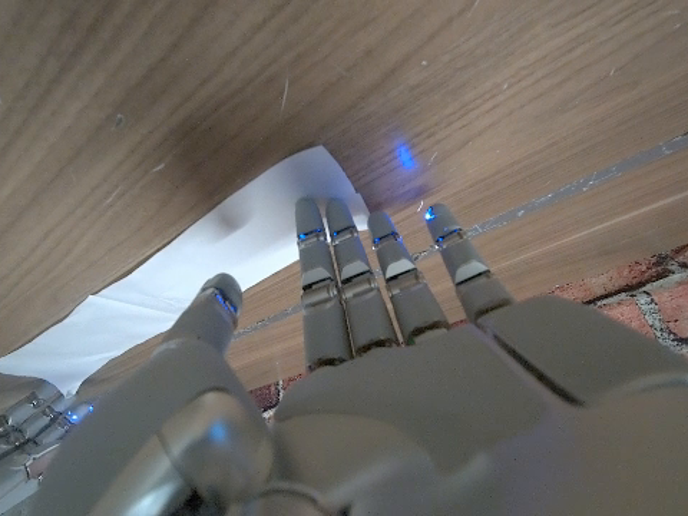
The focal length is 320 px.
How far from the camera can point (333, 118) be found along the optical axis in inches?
4.65

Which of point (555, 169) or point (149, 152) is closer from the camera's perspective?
point (149, 152)

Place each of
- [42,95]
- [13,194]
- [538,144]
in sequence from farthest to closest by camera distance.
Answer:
[538,144]
[13,194]
[42,95]

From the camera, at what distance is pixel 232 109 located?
4.15 inches

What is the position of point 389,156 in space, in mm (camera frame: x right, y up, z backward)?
(19, 40, -140)

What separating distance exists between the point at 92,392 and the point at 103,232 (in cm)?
25.2

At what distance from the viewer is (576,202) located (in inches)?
8.23

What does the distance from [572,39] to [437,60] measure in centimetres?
4.8

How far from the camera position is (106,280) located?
16.1 centimetres

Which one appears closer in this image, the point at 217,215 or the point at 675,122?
the point at 217,215

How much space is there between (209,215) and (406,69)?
96 mm

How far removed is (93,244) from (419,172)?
154 mm

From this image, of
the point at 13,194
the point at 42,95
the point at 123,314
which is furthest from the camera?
the point at 123,314

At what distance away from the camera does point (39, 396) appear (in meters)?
0.268

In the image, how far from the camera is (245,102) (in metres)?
0.104

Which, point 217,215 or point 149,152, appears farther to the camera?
point 217,215

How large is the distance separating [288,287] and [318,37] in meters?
0.145

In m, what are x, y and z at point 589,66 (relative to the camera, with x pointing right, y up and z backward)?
(0.090, 0.065, -0.129)

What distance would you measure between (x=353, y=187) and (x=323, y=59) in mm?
57

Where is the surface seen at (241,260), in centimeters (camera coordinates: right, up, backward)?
(-5.8, -0.1, -17.5)

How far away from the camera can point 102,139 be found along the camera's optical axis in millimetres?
102

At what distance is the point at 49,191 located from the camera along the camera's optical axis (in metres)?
0.111

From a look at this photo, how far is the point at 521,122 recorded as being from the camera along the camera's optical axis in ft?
0.471
